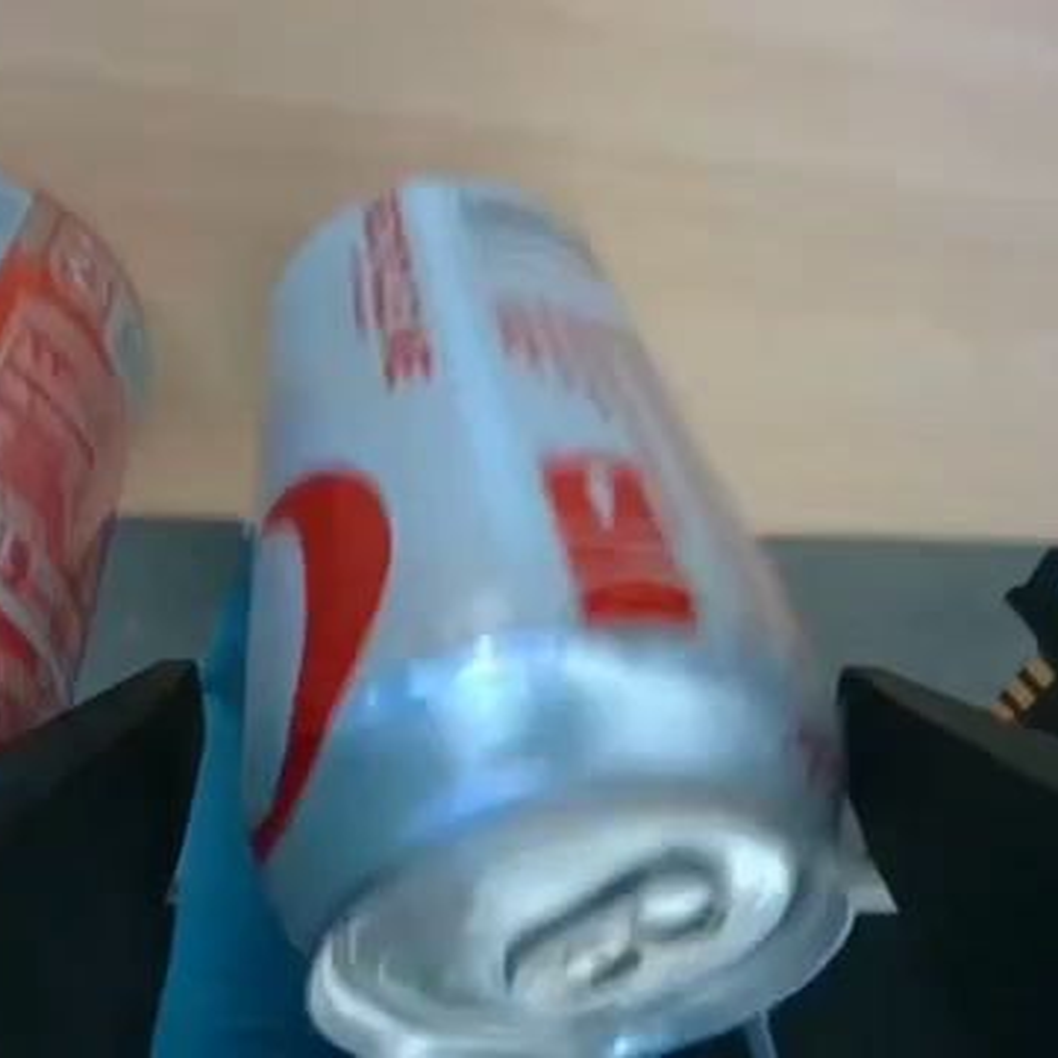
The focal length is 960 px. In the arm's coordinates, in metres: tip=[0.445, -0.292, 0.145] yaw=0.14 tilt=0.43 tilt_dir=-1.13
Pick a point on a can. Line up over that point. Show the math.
Can: pixel (539, 730)
Spot straight below the gripper: (522, 703)
Gap right in the picture ~ -0.003 m
Gap up in the picture ~ 0.019 m, after correcting for the viewing angle (in raw pixels, the point is below the landing spot)
Picture right, in the arm's axes = (cos(yaw), sin(yaw)) = (cos(0.14), sin(0.14)) = (0.990, 0.140)
Picture up, in the arm's axes = (-sin(yaw), cos(yaw)) = (-0.140, 0.990)
Move = gap right * picture right + gap up * picture up = -0.003 * (0.990, 0.140) + 0.019 * (-0.140, 0.990) = (-0.006, 0.018) m
Goal = tip + move = (0.445, -0.292) + (-0.006, 0.018) = (0.439, -0.274) m
Length of the move = sqrt((-0.006)**2 + 0.018**2) = 0.019 m
Lined up already (within 0.02 m)? 0.019 < 0.02, so yes
